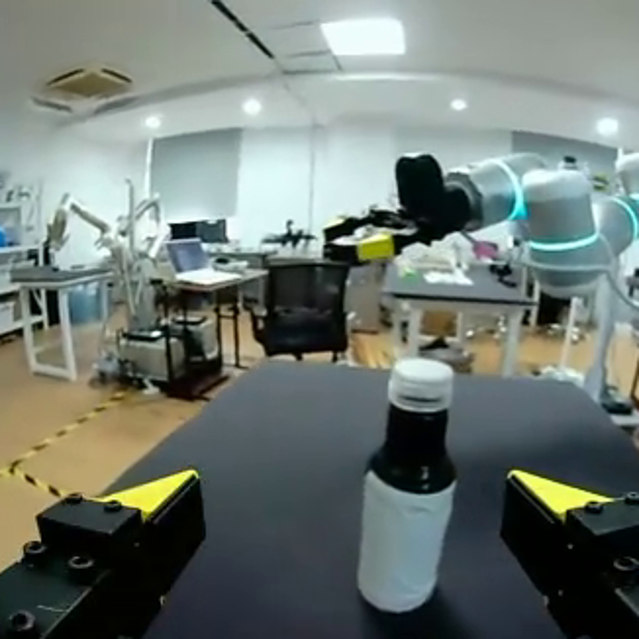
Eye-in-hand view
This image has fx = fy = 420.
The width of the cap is 3.7 cm.
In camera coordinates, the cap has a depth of 24.2 cm.
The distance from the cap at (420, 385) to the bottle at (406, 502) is 7.7 cm.
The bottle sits 24.4 cm from the camera.
